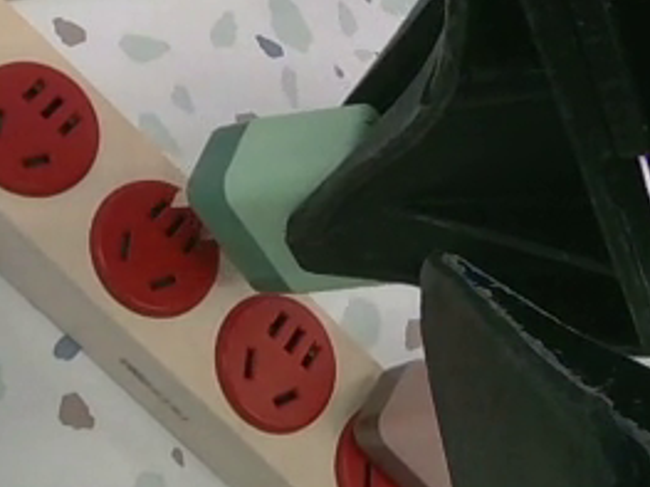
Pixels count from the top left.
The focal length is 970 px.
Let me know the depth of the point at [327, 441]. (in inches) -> Maybe 10.5in.
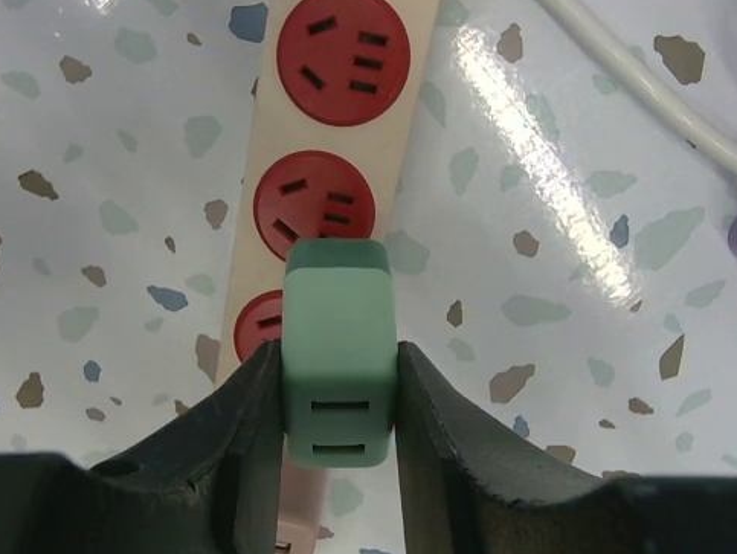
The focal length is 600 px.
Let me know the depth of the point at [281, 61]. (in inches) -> Maybe 6.5in.
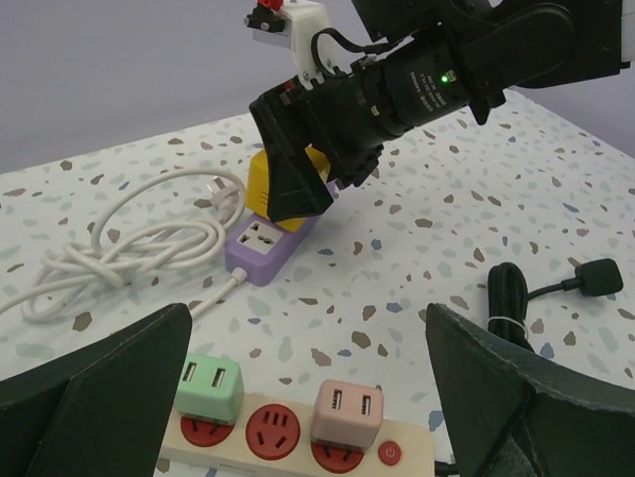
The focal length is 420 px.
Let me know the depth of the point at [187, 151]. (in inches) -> Maybe 20.9in.
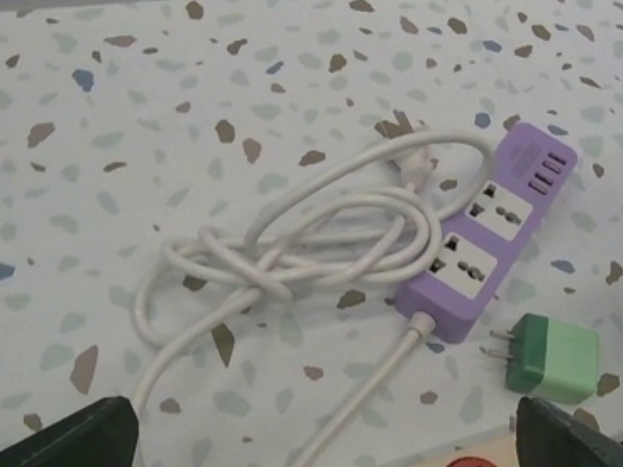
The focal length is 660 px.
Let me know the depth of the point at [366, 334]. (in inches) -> Maybe 14.9in.
